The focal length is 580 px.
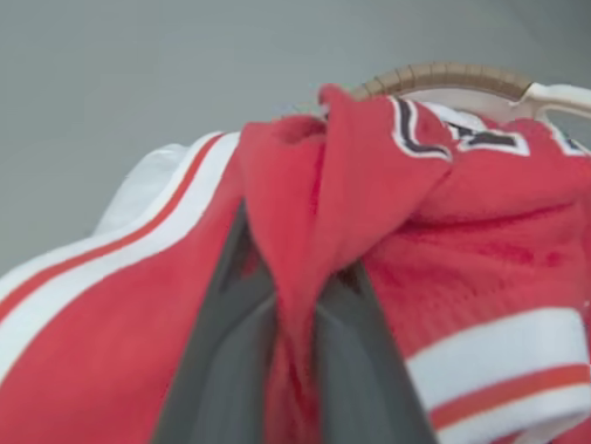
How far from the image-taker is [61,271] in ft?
0.372

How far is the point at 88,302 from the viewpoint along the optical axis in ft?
0.360

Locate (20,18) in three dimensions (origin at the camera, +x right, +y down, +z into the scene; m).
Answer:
(-0.235, -0.174, 0.479)

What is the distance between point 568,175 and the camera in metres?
0.107

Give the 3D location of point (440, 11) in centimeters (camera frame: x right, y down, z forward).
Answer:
(11.6, -16.7, 43.9)

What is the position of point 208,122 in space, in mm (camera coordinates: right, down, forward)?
(-65, -76, 432)

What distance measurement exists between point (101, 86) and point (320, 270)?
1.359 ft

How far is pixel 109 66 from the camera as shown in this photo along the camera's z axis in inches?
17.95

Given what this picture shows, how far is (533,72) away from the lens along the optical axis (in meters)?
0.416

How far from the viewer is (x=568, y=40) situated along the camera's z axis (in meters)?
0.420

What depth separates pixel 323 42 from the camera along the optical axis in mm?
442

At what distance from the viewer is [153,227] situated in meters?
0.124

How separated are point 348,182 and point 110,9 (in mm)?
444

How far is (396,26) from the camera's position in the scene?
0.439m

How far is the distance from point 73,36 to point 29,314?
0.422 m

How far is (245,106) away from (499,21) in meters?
0.208
